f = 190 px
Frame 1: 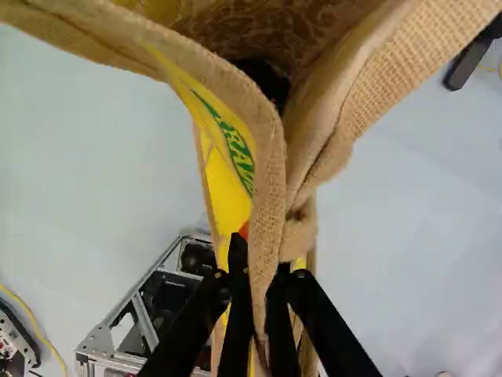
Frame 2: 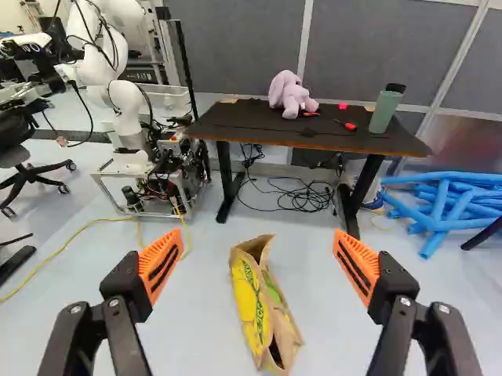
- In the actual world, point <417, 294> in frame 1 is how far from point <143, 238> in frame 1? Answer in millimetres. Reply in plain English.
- The estimated distance from point <143, 238> in frame 1 to point <417, 294> in frame 1 is 1402 millimeters.
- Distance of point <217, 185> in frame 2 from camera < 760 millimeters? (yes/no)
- No.
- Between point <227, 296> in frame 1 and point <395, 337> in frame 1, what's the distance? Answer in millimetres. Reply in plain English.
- From point <227, 296> in frame 1 to point <395, 337> in frame 1 it is 1419 millimeters.
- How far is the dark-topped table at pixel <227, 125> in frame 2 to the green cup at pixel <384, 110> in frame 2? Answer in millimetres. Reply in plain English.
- The actual distance between the dark-topped table at pixel <227, 125> in frame 2 and the green cup at pixel <384, 110> in frame 2 is close to 720 millimeters.
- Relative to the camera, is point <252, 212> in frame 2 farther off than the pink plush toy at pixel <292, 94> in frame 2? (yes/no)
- Yes.
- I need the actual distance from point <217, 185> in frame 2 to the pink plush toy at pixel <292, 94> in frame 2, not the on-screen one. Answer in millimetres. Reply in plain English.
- The estimated distance from the pink plush toy at pixel <292, 94> in frame 2 to point <217, 185> in frame 2 is 924 millimeters.
